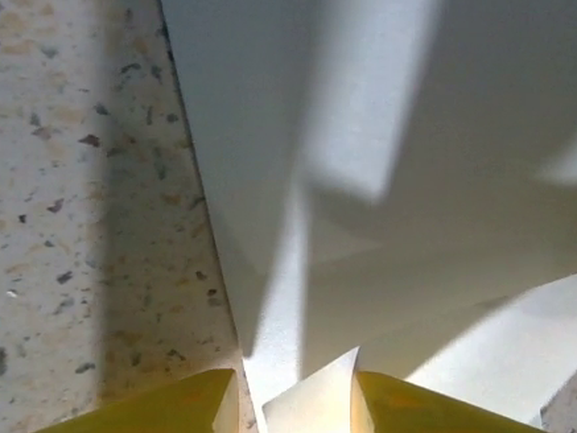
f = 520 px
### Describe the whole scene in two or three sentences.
Two yellowish gripper fingers reach in from the bottom of the view, with a pale, paper-like sheet between them. The sheet covers much of the view and lies on or over a light speckled surface. Strong light and shadows fall across everything.

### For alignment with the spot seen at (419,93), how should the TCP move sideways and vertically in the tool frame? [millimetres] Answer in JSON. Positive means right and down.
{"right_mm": 27, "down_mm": -44}

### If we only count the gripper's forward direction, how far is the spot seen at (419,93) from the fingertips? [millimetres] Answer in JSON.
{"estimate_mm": 47}

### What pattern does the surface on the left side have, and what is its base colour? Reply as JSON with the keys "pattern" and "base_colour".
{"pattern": "speckled", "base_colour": "cream"}

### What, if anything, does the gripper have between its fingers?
The edge of a pale sheet, likely paper

